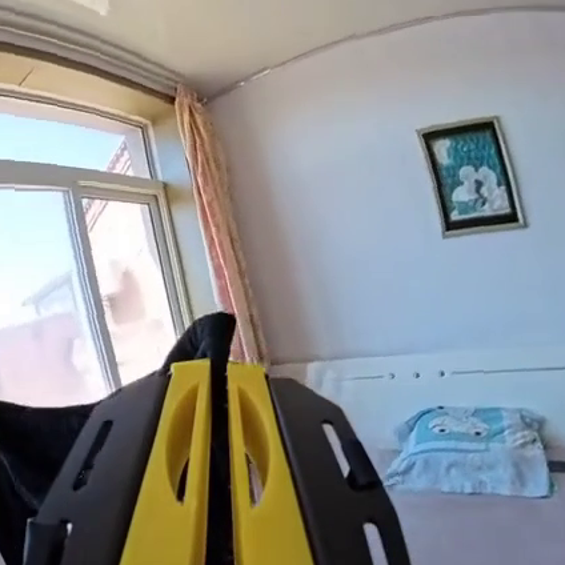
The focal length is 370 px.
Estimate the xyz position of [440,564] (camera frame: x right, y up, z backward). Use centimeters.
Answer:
(67.4, -102.7, -111.0)

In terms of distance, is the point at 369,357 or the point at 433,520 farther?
the point at 369,357

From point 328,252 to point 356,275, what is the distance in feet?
0.875

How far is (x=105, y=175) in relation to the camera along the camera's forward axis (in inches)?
98.55

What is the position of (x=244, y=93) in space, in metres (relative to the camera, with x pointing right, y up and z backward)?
(-0.268, 1.617, -3.084)

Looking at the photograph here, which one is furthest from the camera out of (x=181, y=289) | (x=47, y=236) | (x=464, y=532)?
(x=181, y=289)

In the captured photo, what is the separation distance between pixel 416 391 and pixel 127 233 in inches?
92.91

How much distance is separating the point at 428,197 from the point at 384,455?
1740 mm

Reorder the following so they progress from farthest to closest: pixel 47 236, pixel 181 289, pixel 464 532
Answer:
pixel 181 289 > pixel 47 236 > pixel 464 532

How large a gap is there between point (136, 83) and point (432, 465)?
3.217m

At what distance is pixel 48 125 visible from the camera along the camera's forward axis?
2.303 m

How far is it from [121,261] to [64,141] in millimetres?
1006

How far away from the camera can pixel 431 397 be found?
2.365m

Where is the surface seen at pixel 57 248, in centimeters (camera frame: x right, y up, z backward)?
(-133.6, 28.6, -206.2)

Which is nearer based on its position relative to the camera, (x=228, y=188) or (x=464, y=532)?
(x=464, y=532)

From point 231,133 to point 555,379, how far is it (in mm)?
2978

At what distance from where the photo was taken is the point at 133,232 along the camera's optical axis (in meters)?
2.773

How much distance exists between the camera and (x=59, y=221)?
2135mm

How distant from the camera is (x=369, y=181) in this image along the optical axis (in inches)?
105.54

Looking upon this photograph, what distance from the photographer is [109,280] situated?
2.408 m

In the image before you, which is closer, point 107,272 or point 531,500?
point 531,500

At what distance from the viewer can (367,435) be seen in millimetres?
2425

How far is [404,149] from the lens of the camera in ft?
8.436
